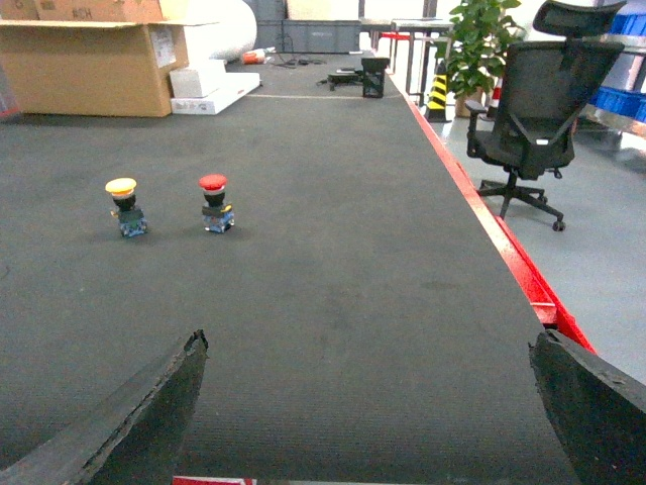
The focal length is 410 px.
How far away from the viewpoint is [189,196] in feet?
2.332

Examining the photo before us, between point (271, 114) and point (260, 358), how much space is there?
1.005 metres

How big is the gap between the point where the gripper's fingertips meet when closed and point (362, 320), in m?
0.336

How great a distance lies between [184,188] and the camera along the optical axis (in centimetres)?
74.0

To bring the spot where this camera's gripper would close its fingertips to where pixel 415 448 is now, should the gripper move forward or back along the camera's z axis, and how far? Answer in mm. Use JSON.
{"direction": "forward", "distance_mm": 230}

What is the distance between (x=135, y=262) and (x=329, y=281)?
0.832 ft

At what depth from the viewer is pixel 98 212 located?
0.649 meters

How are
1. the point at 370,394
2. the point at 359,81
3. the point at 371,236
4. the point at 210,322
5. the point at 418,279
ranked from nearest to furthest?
1. the point at 370,394
2. the point at 210,322
3. the point at 418,279
4. the point at 371,236
5. the point at 359,81

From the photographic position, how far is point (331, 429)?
1.100 ft

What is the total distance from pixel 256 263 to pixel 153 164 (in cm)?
47.7

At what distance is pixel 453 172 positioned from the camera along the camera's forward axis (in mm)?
838

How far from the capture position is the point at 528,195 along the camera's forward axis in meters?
2.360

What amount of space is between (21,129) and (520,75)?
195.6 centimetres

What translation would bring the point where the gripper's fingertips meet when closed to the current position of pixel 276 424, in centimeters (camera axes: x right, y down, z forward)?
(-5.3, 12.1, 23.3)

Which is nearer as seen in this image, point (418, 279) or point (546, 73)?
point (418, 279)

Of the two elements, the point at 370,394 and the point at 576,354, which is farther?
the point at 370,394

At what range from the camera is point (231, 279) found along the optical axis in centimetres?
49.4

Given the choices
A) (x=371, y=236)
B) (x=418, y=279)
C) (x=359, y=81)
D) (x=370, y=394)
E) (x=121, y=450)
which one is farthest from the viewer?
(x=359, y=81)

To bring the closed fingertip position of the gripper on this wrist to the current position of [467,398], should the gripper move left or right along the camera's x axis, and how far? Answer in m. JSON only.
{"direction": "right", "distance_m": 0.112}

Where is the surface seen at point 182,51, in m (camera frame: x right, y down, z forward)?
(-0.463, -0.630, 1.268)

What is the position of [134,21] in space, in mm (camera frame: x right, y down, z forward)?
(-533, -630, 1106)

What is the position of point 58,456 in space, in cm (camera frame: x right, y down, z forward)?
(-4.2, 3.2, 6.2)

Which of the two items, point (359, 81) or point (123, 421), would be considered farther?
point (359, 81)

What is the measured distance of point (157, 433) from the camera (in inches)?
3.06

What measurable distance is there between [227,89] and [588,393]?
1.437 metres

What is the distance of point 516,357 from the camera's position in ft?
1.282

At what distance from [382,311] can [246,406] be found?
0.575ft
